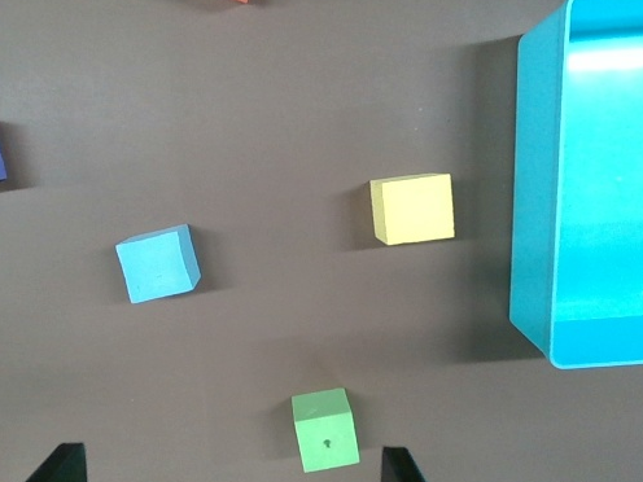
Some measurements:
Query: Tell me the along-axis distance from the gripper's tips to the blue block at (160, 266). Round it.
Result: Looks like 32 cm.
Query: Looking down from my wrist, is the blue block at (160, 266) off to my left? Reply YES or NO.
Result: YES
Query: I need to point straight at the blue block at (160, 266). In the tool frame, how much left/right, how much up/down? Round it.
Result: It's 9 cm to the left and 3 cm up in the gripper's frame.
